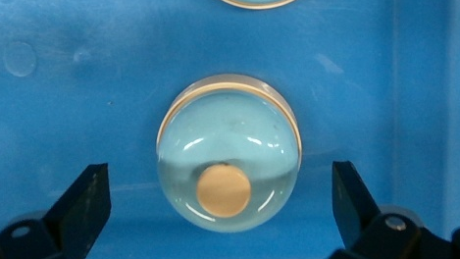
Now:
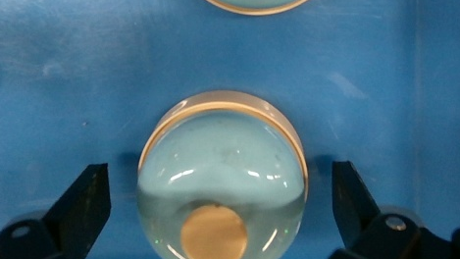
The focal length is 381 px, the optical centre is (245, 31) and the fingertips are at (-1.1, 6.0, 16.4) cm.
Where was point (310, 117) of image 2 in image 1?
[303, 96]
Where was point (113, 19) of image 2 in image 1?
[134, 12]
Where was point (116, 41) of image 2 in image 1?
[137, 32]
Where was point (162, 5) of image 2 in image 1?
[176, 0]
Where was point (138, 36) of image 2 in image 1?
[156, 27]
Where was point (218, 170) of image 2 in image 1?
[226, 138]
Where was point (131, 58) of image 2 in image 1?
[150, 46]
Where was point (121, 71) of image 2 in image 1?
[141, 57]
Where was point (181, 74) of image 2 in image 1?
[193, 59]
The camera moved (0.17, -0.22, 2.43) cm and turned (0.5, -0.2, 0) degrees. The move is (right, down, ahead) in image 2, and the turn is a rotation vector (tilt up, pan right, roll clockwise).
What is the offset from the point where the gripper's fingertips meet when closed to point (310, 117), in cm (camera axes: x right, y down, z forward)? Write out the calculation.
Match in image 1: (303, 96)
Lens distortion: small
Corrected for the turn = (303, 96) rotated by (-0.5, 0.2, 0) degrees = (304, 99)
Disparity in y = 99 - 117 = -18 px
Pixels from centre = 99 - 31 = 68 px
Depth = (focal length × move down - pixels from centre × move ahead) / disparity = (381 × (-0.22) - 68 × 2.43) / (-18) = (-83.82 - 165.24) / (-18) = -249.06 / (-18) = 13.8 cm
Right of the camera = (x - centre x) × depth / focal length = (310 - 245) × 13.8 / 381 = 2.4 cm
Down from the camera = (y - centre y) × depth / focal length = (117 - 31) × 13.8 / 381 = 3.1 cm
From the fingertips = (right, down, depth) - fingertips = (2.4, 3.1, 13.8) - (-1.1, 6.0, 16.4) = (3.5, -2.9, -2.6) cm
Between the fingers? no
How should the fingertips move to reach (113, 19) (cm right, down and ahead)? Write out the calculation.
Match in image 1: (134, 12)
Lens distortion: small
Corrected for the turn = (134, 12) rotated by (-0.5, 0.2, 0) degrees = (135, 15)
Disparity in x = 135 - 113 = 22 px
Pixels from centre = 135 - 245 = -110 px
Depth = (focal length × move right - pixels from centre × move ahead) / disparity = (381 × 0.17 - (-110) × 2.43) / 22 = (64.77 - (-267.3)) / 22 = 332.07 / 22 = 15.1 cm
Right of the camera = (x - centre x) × depth / focal length = (113 - 245) × 15.1 / 381 = -5.2 cm
Down from the camera = (y - centre y) × depth / focal length = (19 - 31) × 15.1 / 381 = -0.5 cm
From the fingertips = (right, down, depth) - fingertips = (-5.2, -0.5, 15.1) - (-1.1, 6.0, 16.4) = (-4.1, -6.5, -1.3) cm
Between the fingers? no
